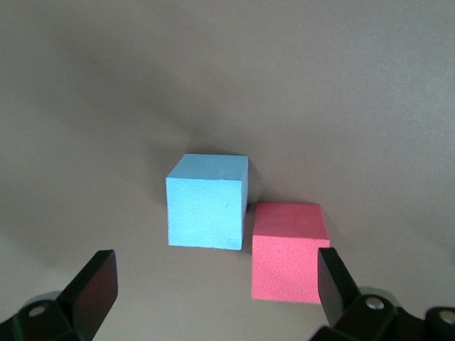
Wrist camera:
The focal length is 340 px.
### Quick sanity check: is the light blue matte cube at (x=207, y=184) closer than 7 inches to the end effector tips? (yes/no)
yes

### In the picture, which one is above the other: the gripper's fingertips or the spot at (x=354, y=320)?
the gripper's fingertips

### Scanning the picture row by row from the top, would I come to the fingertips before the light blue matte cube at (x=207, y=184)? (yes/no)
no

